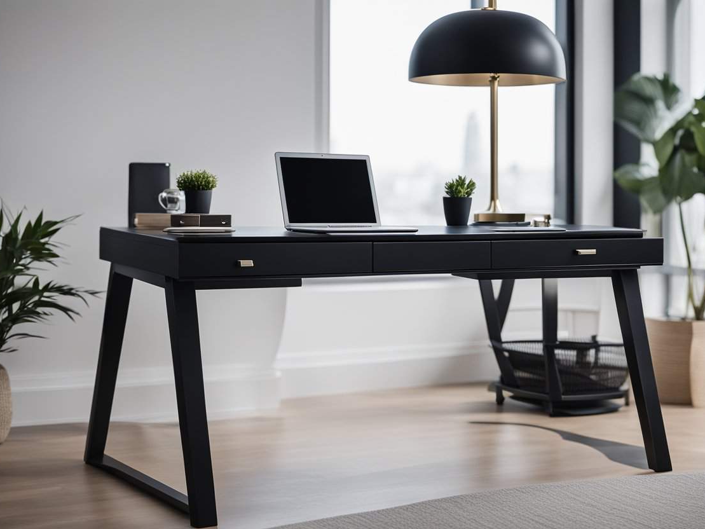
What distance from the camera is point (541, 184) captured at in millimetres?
4975

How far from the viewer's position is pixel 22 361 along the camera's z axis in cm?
360

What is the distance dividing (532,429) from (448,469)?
690mm

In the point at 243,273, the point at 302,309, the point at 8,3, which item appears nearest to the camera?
the point at 243,273

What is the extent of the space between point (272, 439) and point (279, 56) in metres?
1.67

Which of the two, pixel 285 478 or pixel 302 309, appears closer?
pixel 285 478

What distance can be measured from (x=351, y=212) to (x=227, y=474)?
93cm

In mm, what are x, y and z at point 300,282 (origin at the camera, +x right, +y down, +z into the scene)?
(-150, 52, 2669)

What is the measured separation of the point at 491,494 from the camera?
4.81ft

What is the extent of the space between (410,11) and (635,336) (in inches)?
88.1

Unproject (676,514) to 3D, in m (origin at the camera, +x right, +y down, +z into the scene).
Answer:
(0.45, 0.35, 1.28)

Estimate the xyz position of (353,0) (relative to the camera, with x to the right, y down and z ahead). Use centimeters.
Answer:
(0, -126, 443)

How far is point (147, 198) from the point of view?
343cm

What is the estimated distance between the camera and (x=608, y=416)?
384 centimetres

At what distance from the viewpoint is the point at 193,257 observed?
2.44 metres

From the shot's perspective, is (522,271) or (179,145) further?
(179,145)

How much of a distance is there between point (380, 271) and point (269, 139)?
60.2 inches

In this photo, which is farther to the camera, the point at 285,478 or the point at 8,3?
the point at 8,3

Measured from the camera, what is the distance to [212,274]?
8.10ft

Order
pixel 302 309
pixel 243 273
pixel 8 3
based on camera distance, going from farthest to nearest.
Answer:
1. pixel 302 309
2. pixel 8 3
3. pixel 243 273

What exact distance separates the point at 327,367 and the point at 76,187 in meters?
1.39

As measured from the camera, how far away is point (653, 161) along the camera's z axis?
4.92m

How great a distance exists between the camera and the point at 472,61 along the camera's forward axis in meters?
2.99
